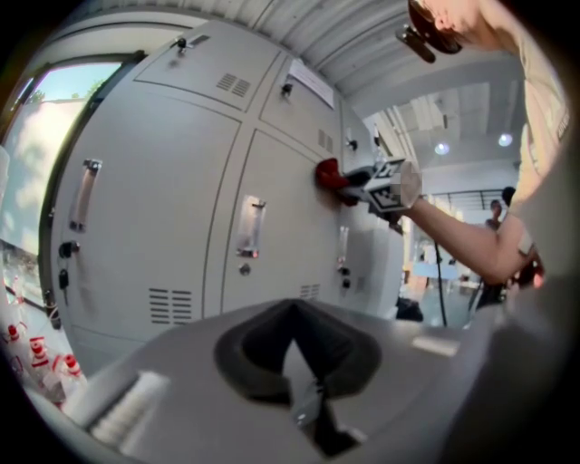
Would you say the point at (x=317, y=179) is behind the locker door at (x=290, y=227), depth-wise, from the camera's view?
Answer:
Yes.
am i right that the point at (x=180, y=308) is further from camera than the point at (x=248, y=291)
Answer:
No.
What's the depth to the handle at (x=250, y=227)?
Answer:
238 millimeters.
So how far away from us is the point at (x=346, y=279) in this picture?
Answer:
378 millimeters.
Tell me the distance from the camera to the lock at (x=245, y=270).
Answer:
232 millimeters.
Tell me how much more distant the point at (x=362, y=130) is than the point at (x=407, y=181).
Answer:
373 millimeters.
Is the point at (x=196, y=188) in excess of 90 millimeters from the lens?
Answer:
Yes.
